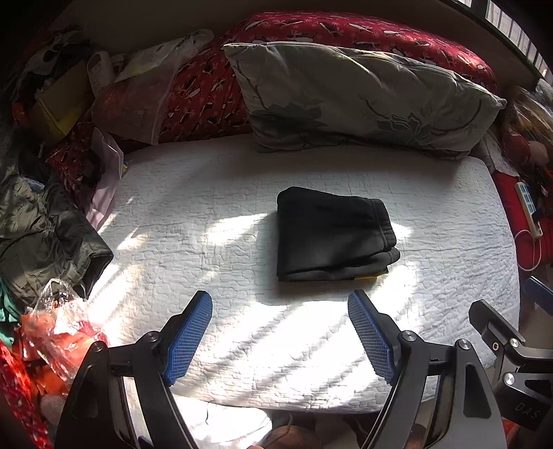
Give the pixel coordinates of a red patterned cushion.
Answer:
(345,27)

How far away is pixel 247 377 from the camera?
33.1 centimetres

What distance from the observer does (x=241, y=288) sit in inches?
16.66

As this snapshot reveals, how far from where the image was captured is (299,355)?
1.140 ft

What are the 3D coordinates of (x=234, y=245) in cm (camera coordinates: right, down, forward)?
(-9.6, 2.3, 46.9)

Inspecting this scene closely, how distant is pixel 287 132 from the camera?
20.66 inches

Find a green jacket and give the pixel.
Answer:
(45, 227)

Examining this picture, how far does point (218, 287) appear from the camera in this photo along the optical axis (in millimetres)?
425

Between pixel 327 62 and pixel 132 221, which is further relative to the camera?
pixel 132 221

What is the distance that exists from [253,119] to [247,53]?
0.188 meters

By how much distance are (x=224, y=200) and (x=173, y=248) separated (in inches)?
6.88

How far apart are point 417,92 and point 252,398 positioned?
32.18 inches

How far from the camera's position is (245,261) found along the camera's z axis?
0.451m

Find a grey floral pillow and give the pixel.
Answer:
(359, 96)

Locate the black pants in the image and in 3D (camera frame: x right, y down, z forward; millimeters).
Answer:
(331, 235), at (103, 1, 402)

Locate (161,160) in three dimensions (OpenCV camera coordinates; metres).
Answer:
(-0.387, -0.250, 0.609)

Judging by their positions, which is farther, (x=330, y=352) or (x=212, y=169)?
(x=212, y=169)

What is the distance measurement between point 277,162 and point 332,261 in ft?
1.088

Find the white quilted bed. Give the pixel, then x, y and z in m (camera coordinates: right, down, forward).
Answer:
[207,214], at (-0.173, -0.050, 0.507)

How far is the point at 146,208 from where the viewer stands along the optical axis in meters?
0.523

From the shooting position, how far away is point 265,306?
40.2 centimetres
